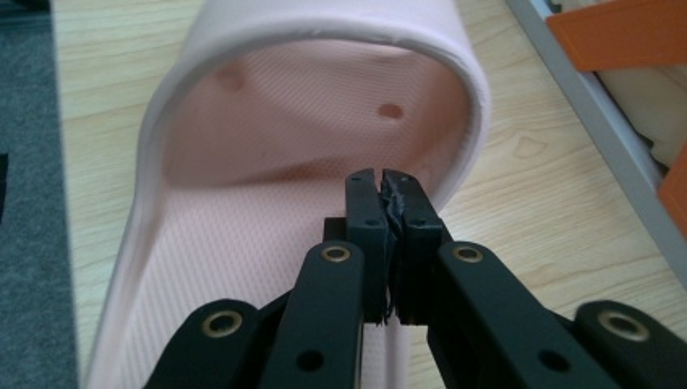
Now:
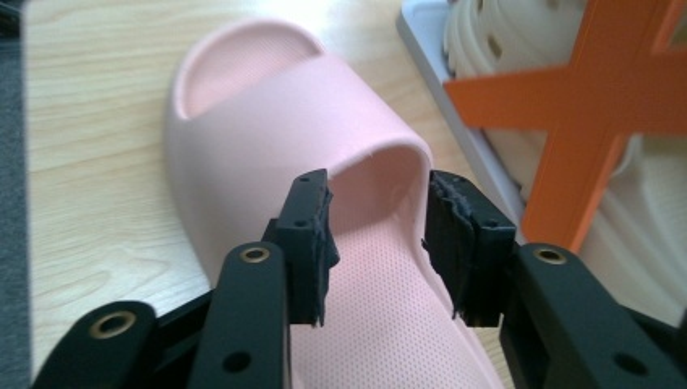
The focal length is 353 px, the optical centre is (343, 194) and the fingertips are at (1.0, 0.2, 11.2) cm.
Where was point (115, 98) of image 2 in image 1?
[160, 34]
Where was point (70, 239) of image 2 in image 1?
[114, 200]
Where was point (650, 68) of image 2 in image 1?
out of view
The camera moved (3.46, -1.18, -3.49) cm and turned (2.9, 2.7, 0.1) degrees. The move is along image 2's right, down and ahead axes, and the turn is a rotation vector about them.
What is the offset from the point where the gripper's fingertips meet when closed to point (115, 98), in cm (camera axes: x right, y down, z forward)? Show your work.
In image 1: (160, 34)
Lens distortion: small
Without the rotation = (160, 34) rotated by (-2.9, -2.7, -0.1) degrees = (142, 52)
Parallax in y = 52 - 98 = -46 px
Pixels from centre = 52 - 194 = -142 px
Depth = (focal length * move down - pixels from centre * move ahead) / parallax = (353 * (-1.18) - (-142) * (-3.49)) / (-46) = (-416.54 - 495.58) / (-46) = -912.12 / (-46) = 19.8 cm
Right of the camera: about -12.9 cm
Down from the camera: about -5.5 cm
Offset = (right, down, depth) - fingertips = (-12.9, -5.5, 19.8) - (1.0, 0.2, 11.2) = (-13.9, -5.7, 8.6) cm
Between the fingers? no
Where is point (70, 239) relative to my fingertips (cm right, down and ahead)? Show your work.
In image 1: (114, 200)
Lens distortion: small
Without the rotation = (114, 200) rotated by (-2.9, -2.7, -0.1) degrees = (89, 219)
Parallax in y = 219 - 239 = -20 px
Pixels from centre = 219 - 194 = 25 px
Depth = (focal length * move down - pixels from centre * move ahead) / parallax = (353 * (-1.18) - 25 * (-3.49)) / (-20) = (-416.54 - (-87.25)) / (-20) = -329.29 / (-20) = 16.5 cm
Right of the camera = (x - centre x) * depth / focal length = (70 - 343) * 16.5 / 353 = -12.8 cm
Down from the camera = (y - centre y) * depth / focal length = (239 - 194) * 16.5 / 353 = 2.1 cm
Offset = (right, down, depth) - fingertips = (-12.8, 2.1, 16.5) - (1.0, 0.2, 11.2) = (-13.8, 1.9, 5.3) cm
Between the fingers? no
